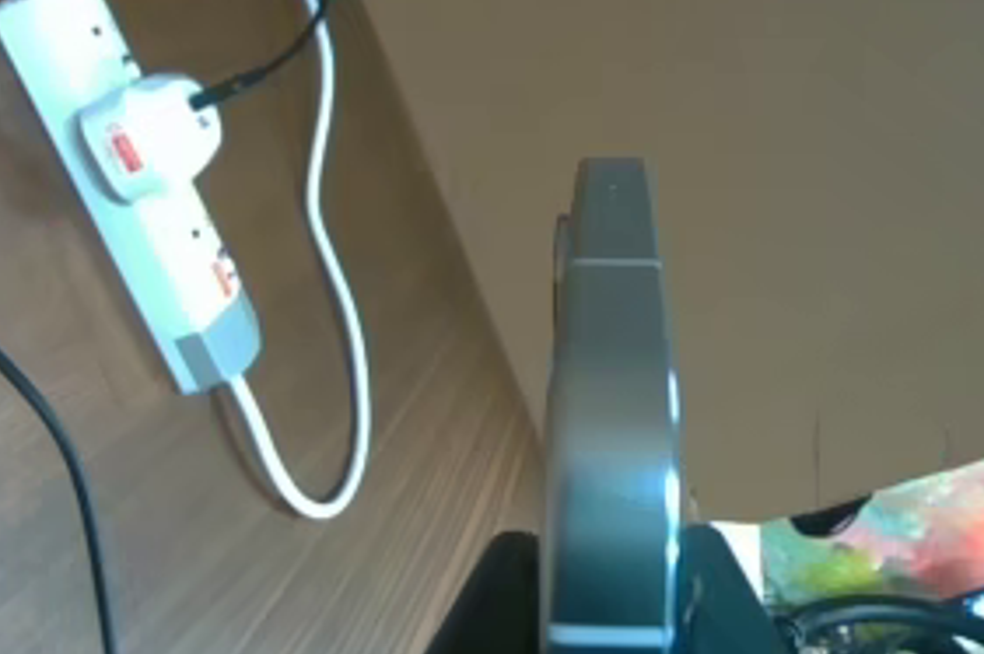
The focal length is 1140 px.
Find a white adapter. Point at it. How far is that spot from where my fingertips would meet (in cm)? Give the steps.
Where the fingertips would meet: at (593, 589), depth ≈ 9.5 cm
White adapter: at (131, 134), depth ≈ 48.9 cm
Forward = object depth − fingertip depth = 48.9 − 9.5 = 39.4 cm
Right of the fingertips ≈ -20.4 cm
Down from the fingertips ≈ -5.7 cm
Straight-line distance = √(forward² + right² + down²) = √(39.4² + (-20.4)² + (-5.7)²) = 44.7 cm
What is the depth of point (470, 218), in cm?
95.5
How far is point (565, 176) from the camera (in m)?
0.932
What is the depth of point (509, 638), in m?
0.073
